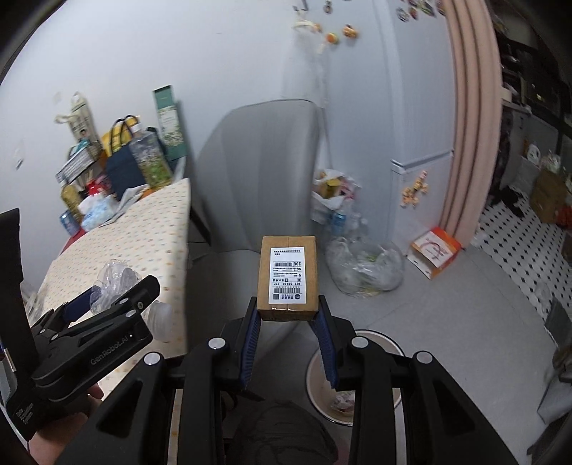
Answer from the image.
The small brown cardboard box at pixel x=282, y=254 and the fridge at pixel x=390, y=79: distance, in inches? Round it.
31 in

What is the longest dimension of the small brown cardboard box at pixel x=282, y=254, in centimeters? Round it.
5 cm

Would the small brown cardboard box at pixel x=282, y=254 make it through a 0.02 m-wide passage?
no

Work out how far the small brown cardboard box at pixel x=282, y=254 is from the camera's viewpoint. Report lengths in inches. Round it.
5 in

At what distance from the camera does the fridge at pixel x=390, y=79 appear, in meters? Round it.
0.52 m

